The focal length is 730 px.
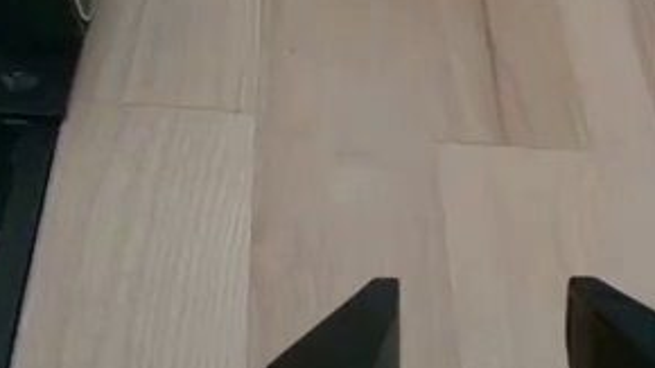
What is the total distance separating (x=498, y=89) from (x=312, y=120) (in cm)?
5.5

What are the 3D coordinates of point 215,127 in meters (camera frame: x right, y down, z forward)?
(-0.027, -0.014, 0.186)

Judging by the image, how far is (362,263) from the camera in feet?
0.56

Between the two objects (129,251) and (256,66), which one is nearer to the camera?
(129,251)

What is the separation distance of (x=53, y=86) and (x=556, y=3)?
150 millimetres

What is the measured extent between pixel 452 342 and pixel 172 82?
9.5cm

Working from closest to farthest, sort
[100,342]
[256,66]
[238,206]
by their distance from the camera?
1. [100,342]
2. [238,206]
3. [256,66]

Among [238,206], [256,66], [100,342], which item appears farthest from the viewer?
[256,66]

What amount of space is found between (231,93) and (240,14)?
0.03 meters

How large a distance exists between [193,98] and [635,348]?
137 millimetres

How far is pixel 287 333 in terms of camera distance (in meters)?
0.16

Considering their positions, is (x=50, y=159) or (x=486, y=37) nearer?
(x=50, y=159)

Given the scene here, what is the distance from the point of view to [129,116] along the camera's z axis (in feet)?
0.61

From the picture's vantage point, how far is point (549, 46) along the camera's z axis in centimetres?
21.7

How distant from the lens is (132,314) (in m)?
0.16

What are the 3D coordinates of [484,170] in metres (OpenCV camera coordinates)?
(0.042, -0.004, 0.190)

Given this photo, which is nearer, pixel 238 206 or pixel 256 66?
pixel 238 206

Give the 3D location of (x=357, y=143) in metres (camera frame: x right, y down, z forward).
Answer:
(0.008, -0.010, 0.189)

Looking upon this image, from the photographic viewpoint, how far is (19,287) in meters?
0.16

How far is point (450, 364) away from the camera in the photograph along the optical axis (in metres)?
0.16

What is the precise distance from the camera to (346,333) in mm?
85

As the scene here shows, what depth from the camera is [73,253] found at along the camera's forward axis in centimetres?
16.4
